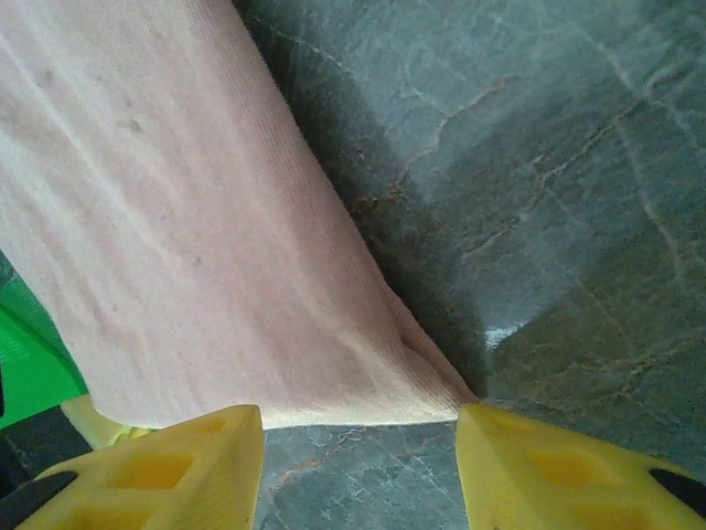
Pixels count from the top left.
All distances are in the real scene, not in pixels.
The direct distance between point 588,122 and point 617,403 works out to 5.2 cm.
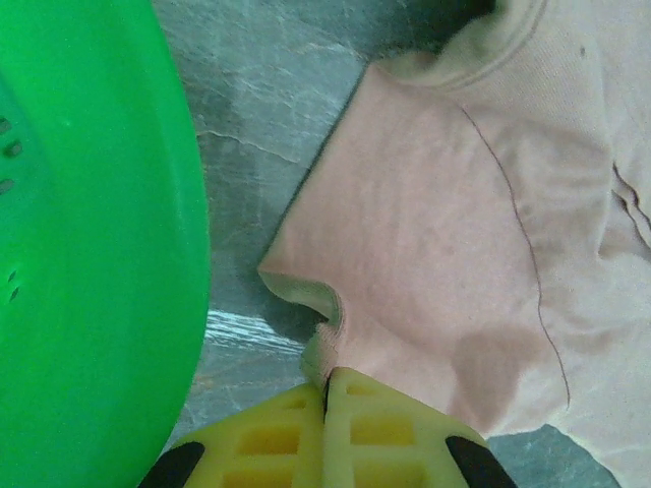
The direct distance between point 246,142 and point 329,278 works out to 6.4 cm.
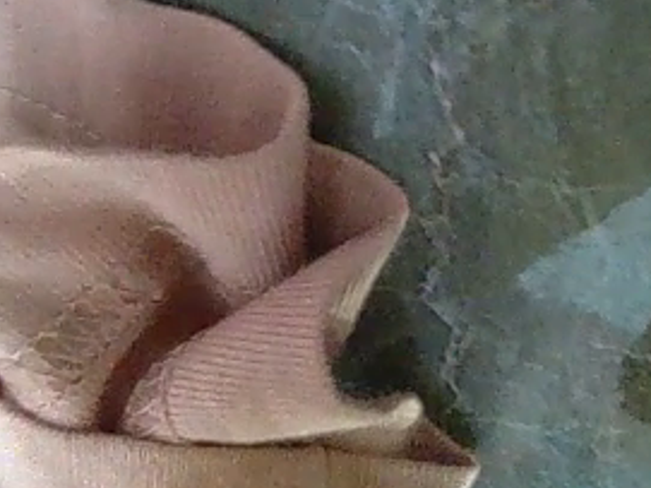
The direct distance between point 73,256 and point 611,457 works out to 5.9 cm.
